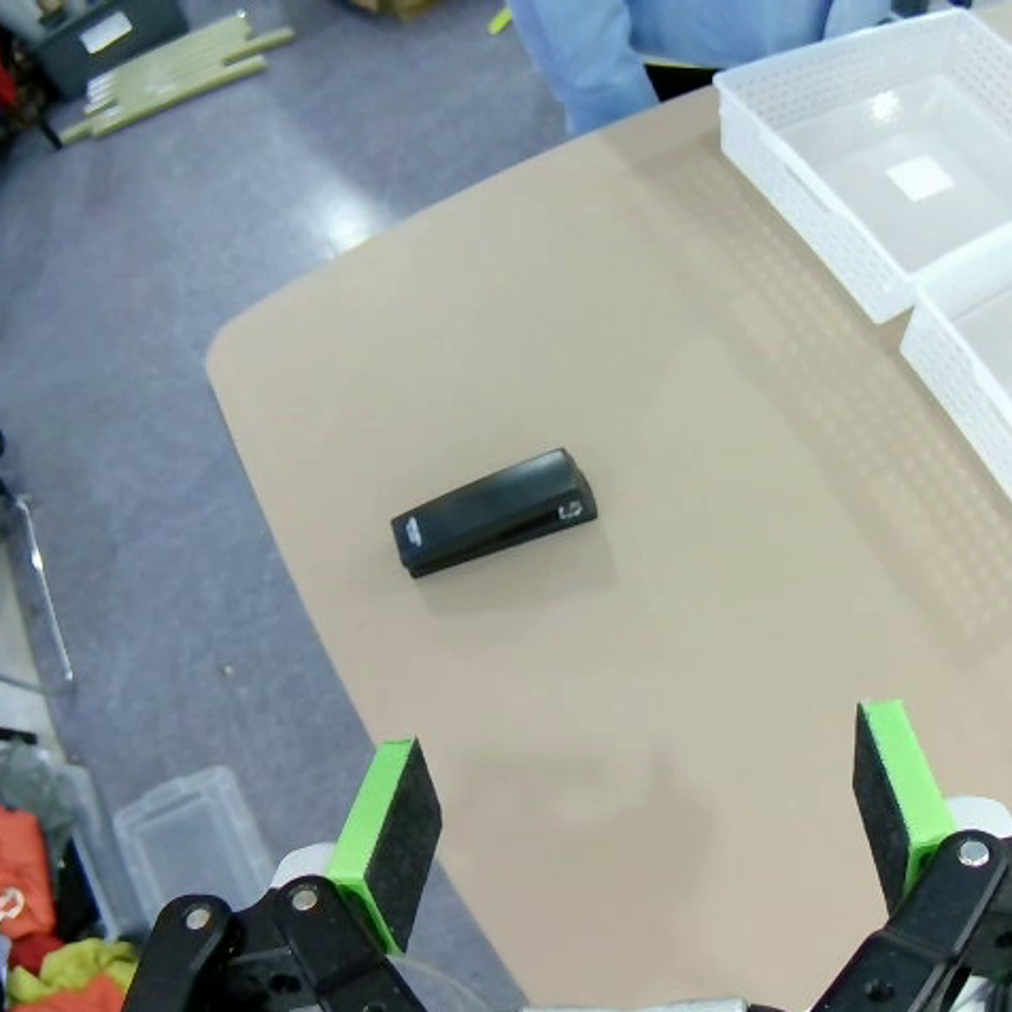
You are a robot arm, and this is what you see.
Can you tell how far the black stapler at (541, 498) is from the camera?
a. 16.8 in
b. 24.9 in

a

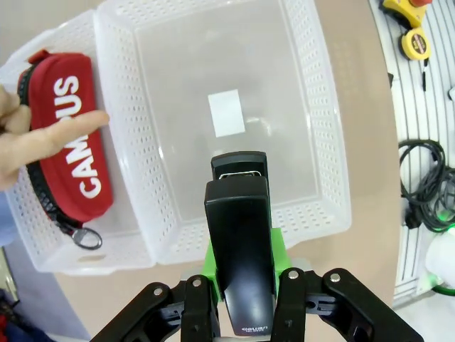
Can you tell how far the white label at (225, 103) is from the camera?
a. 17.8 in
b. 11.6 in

b

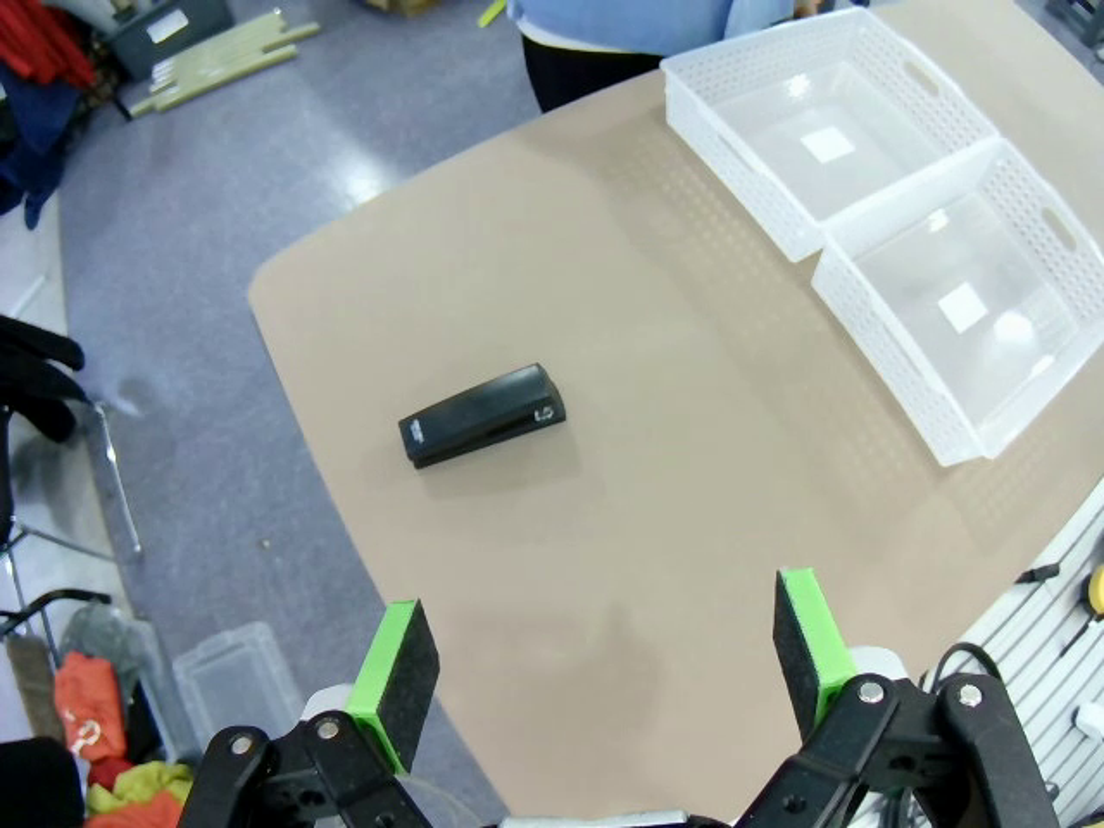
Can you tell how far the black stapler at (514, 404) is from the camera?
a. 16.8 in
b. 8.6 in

a

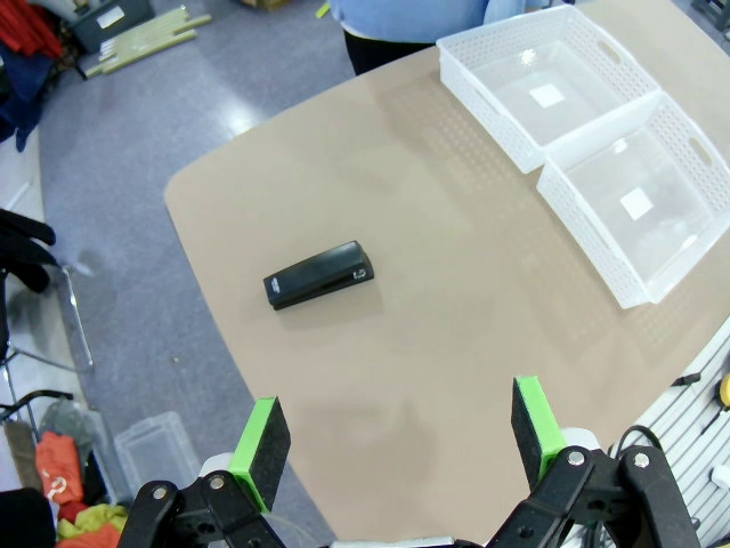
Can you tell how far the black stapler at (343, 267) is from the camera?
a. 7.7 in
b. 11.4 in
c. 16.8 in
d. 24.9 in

c

